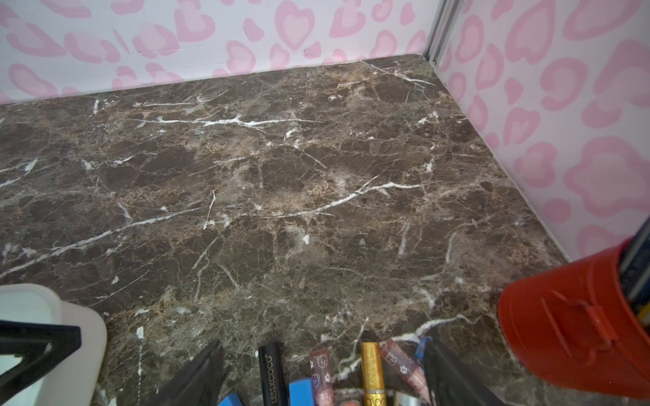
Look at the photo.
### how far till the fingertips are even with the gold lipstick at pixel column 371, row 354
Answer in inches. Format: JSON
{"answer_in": 2.7}

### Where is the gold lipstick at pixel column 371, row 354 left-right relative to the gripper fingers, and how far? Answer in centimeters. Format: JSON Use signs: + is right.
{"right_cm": 4.3}

